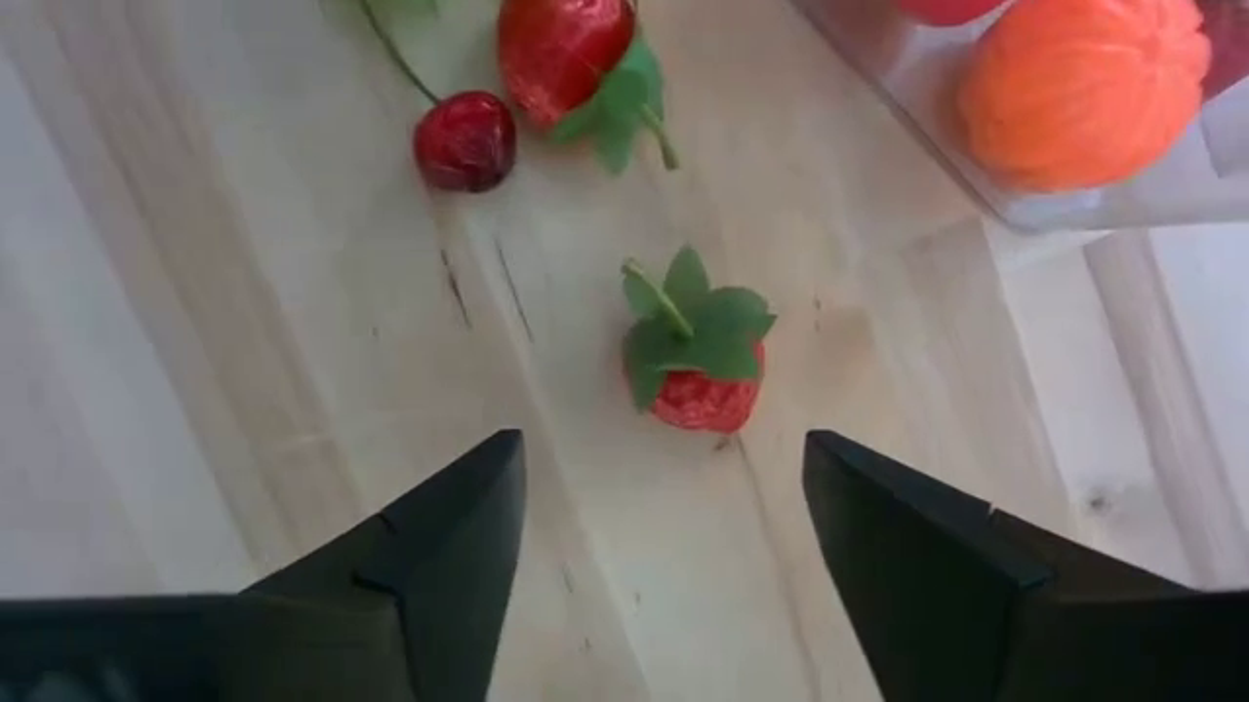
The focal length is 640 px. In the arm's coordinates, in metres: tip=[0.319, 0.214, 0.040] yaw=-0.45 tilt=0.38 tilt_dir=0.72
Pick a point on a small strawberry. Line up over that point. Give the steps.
Small strawberry: at (697, 371)
Spot straight below the gripper: (636, 421)
Offset right in the picture ≈ 0.008 m
Offset up in the picture ≈ 0.014 m
Picture right, in the arm's axes = (cos(yaw), sin(yaw)) = (cos(-0.45), sin(-0.45)) = (0.900, -0.435)
Picture up, in the arm's axes = (-sin(yaw), cos(yaw)) = (0.435, 0.900)
Move = offset right × picture right + offset up × picture up = 0.008 × (0.900, -0.435) + 0.014 × (0.435, 0.900) = (0.013, 0.009) m
Target = tip + move = (0.319, 0.214) + (0.013, 0.009) = (0.332, 0.223) m
Distance to move = √(0.013² + 0.009²) = 0.016 m
Lined up already (within 0.02 m)? 0.016 < 0.02, so yes
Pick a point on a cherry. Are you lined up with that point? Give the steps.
Cherry: at (465, 143)
Spot straight below the gripper: (636, 421)
Offset right in the picture ≈ -0.040 m
Offset up in the picture ≈ 0.060 m
Picture right, in the arm's axes = (cos(yaw), sin(yaw)) = (cos(-0.45), sin(-0.45)) = (0.900, -0.435)
Picture up, in the arm's axes = (-sin(yaw), cos(yaw)) = (0.435, 0.900)
Move = offset right × picture right + offset up × picture up = -0.040 × (0.900, -0.435) + 0.060 × (0.435, 0.900) = (-0.010, 0.071) m
Target = tip + move = (0.319, 0.214) + (-0.010, 0.071) = (0.309, 0.285) m
Distance to move = √((-0.010)² + 0.071²) = 0.072 m
Lined up (within 0.02 m)? 0.072 ≥ 0.02, so no
